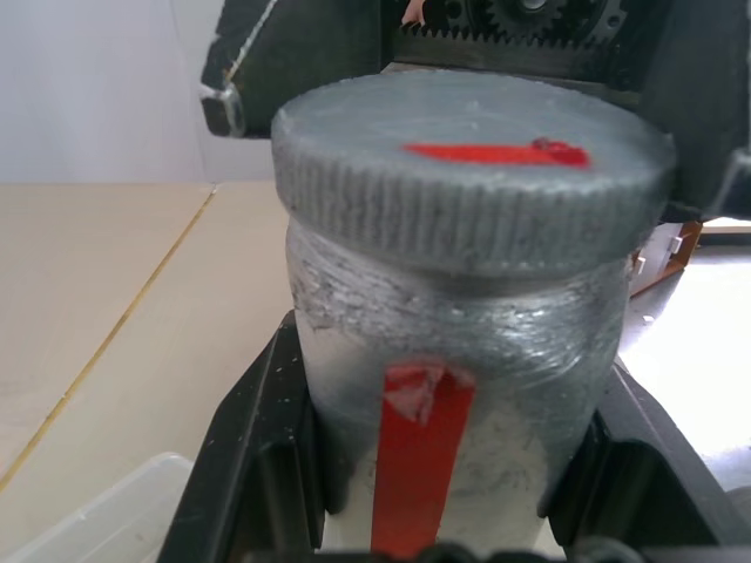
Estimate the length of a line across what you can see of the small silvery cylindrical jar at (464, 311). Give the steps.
Real span ≈ 4.1 cm
Edge pixels: (296, 307), (622, 315)
Apparent span = √((622 - 296)² + (315 - 307)²) = 326 px
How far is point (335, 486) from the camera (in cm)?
6.8
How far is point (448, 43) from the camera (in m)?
0.094
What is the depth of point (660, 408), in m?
0.064
